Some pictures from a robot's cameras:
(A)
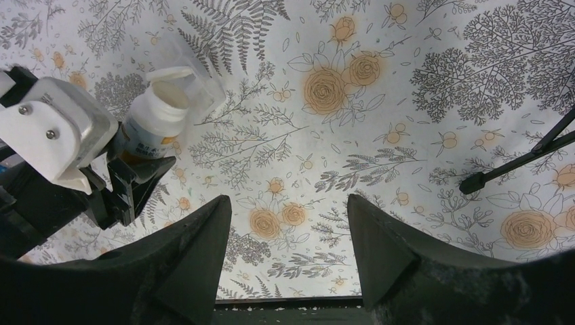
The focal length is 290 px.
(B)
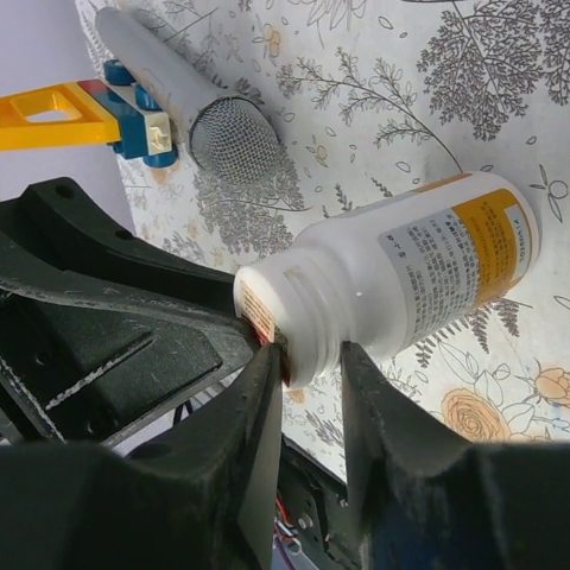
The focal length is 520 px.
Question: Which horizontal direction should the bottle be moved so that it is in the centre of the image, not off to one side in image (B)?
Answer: left

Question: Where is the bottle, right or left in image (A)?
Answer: left

